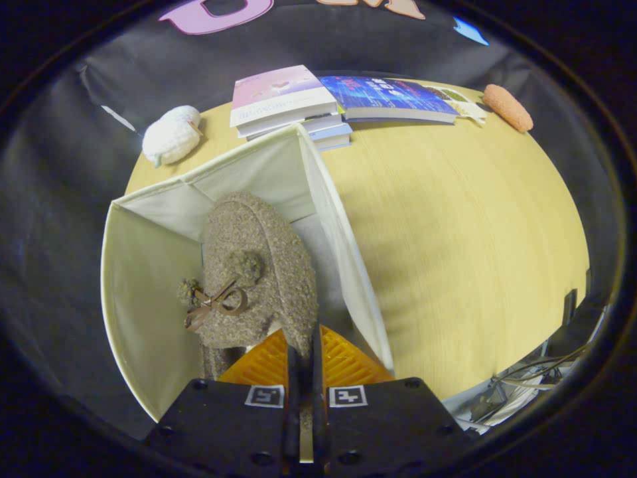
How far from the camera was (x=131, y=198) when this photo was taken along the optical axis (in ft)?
0.478

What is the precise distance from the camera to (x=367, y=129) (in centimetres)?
34.7

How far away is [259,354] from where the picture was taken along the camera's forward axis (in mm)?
98

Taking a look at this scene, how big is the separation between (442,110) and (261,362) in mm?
508

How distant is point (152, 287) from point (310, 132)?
1.059ft

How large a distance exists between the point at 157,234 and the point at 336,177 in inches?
10.23

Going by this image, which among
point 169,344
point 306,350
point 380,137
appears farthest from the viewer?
point 380,137

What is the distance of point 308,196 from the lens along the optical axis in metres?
0.228

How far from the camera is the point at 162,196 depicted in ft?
0.513

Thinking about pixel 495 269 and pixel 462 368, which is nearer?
pixel 462 368

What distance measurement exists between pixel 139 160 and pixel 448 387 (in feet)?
2.990

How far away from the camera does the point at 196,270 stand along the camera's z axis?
252 millimetres

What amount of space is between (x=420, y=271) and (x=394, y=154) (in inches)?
8.62

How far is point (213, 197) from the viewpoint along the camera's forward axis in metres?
0.178

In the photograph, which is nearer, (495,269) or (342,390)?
(342,390)

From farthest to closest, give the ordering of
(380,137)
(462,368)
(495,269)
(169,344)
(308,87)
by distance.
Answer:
(380,137), (308,87), (495,269), (462,368), (169,344)

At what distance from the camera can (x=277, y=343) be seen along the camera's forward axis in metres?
0.110

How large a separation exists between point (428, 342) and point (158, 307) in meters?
0.325

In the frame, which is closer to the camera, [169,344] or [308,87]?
[169,344]

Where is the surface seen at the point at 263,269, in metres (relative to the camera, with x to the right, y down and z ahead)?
(-0.037, 0.023, 0.141)

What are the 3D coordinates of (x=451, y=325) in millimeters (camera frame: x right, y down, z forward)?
(181, 130, 231)

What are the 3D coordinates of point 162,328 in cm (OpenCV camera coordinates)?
(-15.8, 10.3, 16.1)

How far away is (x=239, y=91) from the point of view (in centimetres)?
30.2
